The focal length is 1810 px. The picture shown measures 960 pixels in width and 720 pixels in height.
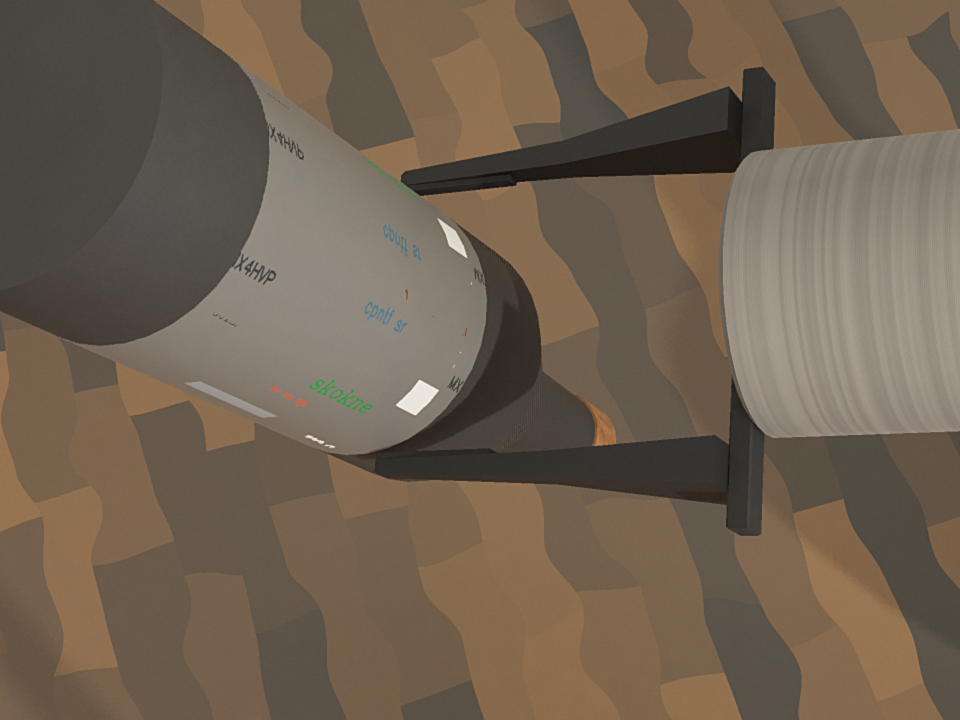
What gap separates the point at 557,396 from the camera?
592 mm

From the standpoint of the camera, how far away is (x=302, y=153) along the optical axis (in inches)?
16.41

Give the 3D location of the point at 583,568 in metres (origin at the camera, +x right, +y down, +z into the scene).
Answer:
(0.041, 0.083, 0.723)

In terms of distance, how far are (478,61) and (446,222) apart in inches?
14.81

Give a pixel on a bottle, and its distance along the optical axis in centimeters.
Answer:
(252, 249), 40.1 centimeters

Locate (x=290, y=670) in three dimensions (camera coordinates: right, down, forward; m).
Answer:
(-0.073, 0.120, 0.702)

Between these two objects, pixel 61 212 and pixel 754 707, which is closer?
pixel 61 212

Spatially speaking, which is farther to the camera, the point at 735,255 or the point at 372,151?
the point at 372,151

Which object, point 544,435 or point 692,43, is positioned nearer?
point 544,435

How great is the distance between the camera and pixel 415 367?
47.1 centimetres

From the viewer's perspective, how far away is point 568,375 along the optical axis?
76.8 centimetres

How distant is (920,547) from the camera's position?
72.8cm

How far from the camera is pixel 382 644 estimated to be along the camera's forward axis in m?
0.707

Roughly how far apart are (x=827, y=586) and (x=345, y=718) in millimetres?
197

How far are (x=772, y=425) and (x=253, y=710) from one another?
31.9cm

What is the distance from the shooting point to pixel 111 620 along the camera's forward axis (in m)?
0.713

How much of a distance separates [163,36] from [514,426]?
0.632 feet

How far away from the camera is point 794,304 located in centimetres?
42.0
